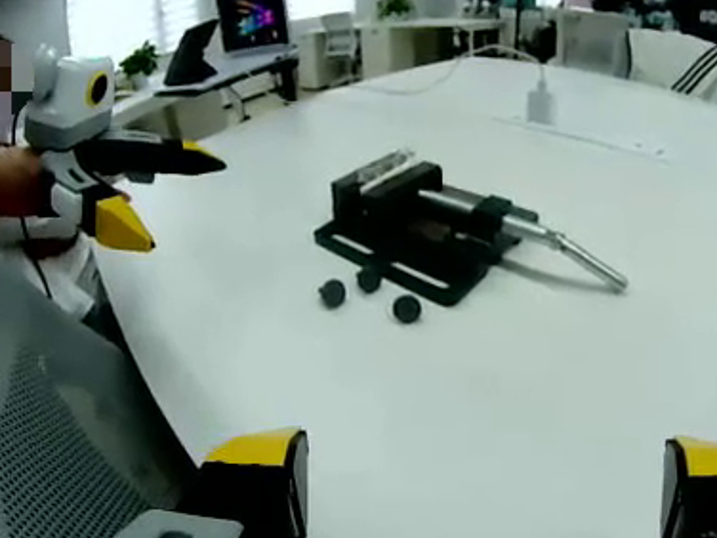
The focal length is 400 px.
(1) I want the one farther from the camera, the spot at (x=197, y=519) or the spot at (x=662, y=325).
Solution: It would be the spot at (x=662, y=325).
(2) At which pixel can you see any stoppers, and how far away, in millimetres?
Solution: (x=367, y=283), 284 millimeters
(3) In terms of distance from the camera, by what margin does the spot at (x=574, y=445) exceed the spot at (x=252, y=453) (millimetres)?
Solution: 28 millimeters, approximately.
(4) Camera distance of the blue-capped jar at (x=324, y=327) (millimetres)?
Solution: I don't see any blue-capped jar in this image.
